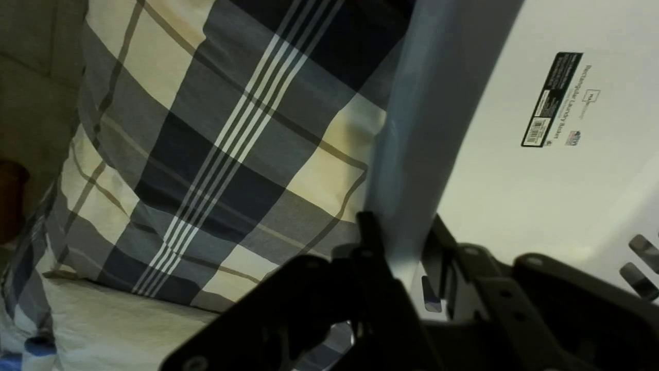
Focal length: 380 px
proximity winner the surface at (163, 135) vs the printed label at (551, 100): the printed label at (551, 100)
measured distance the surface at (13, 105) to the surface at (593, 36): 1667 mm
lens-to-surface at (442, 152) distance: 122 mm
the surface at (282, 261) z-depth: 563 mm
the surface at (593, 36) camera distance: 334 mm
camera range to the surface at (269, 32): 354 mm
